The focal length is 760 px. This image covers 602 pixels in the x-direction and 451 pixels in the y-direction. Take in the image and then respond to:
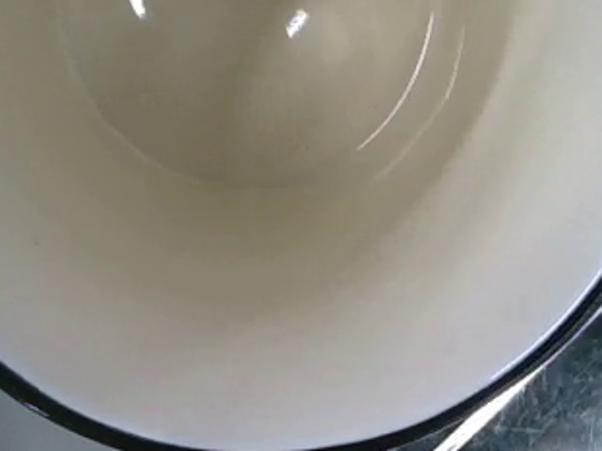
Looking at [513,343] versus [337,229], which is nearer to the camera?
[513,343]

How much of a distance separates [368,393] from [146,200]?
49 millimetres

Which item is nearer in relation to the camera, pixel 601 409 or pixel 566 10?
pixel 566 10

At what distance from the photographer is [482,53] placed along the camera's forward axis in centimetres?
11.7

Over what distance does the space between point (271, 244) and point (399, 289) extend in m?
0.023

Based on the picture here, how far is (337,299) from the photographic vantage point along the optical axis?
11.2cm

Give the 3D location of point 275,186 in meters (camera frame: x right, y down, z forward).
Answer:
(-0.004, -0.006, 0.131)

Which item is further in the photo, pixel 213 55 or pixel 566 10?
pixel 213 55

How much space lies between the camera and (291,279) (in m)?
0.116

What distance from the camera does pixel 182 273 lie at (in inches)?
4.49

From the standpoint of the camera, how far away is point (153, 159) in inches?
5.06

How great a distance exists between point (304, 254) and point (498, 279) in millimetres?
31

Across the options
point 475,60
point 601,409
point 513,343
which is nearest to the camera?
point 513,343

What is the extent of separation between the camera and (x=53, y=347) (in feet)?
0.308

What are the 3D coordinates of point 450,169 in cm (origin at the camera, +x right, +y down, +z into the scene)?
(2.3, -0.8, 11.8)

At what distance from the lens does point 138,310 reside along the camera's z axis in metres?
0.106

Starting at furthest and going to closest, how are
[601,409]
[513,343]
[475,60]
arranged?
[601,409], [475,60], [513,343]

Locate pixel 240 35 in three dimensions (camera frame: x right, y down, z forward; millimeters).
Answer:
(-10, -31, 127)

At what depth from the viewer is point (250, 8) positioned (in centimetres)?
12.7

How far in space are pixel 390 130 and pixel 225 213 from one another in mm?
31

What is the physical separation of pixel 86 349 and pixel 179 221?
3.2 cm

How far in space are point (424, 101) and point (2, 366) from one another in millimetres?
76

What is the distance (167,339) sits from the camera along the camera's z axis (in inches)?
4.09
